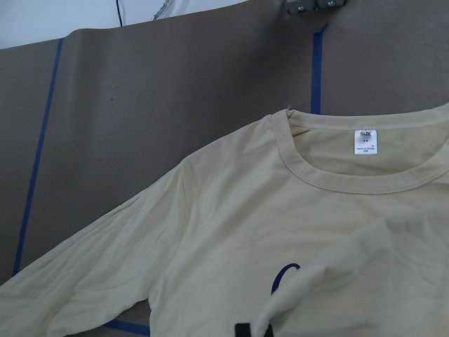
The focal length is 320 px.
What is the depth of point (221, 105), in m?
0.39
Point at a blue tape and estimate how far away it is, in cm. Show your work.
Position in the image: (316, 104)
Edge pixels: (313, 113), (321, 28)
Size in pixels = √((321 − 313)² + (113 − 28)²) = 85 px
Real size ≈ 10.0 cm
Depth = focal length × real size / size in pixels = 320 × 10.0 / 85 = 37.6 cm
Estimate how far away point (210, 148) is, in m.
0.38
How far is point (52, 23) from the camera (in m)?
0.69
